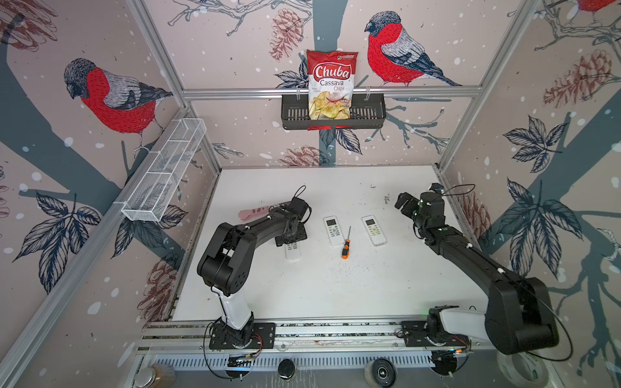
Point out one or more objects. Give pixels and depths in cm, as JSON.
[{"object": "orange black screwdriver", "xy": [345, 251], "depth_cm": 91.6}, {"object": "Chuba cassava chips bag", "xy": [331, 74], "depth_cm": 84.1}]
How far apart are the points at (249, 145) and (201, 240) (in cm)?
49.2
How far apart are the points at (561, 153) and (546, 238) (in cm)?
24.8
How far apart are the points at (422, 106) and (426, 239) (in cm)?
64.5
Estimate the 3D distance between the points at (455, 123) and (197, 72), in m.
1.12
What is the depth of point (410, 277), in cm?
87.7
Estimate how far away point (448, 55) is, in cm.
86.0
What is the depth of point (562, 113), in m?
0.64
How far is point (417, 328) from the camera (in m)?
0.75
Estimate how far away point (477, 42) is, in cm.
83.6
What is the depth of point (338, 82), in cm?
85.3
